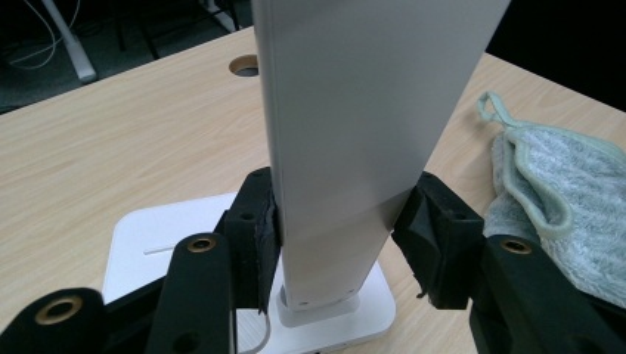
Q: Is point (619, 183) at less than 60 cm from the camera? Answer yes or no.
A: yes
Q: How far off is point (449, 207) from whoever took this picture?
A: 8.0 cm
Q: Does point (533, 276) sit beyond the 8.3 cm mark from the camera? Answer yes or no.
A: no
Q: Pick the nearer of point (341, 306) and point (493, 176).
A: point (341, 306)
